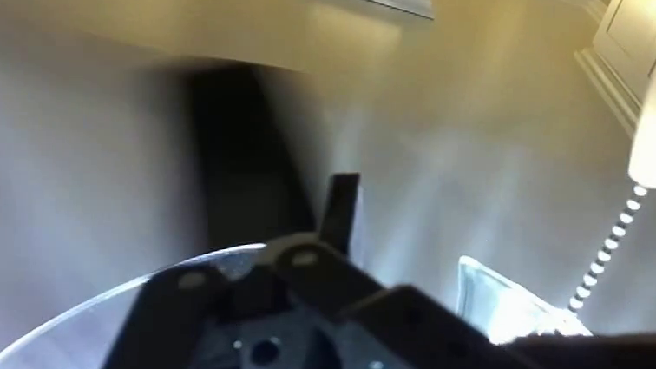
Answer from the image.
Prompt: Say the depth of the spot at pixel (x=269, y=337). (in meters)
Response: The depth is 0.120 meters.

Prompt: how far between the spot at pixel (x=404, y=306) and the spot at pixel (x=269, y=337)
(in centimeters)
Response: Around 3.3 centimeters.

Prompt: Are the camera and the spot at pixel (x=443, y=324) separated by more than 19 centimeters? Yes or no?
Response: no

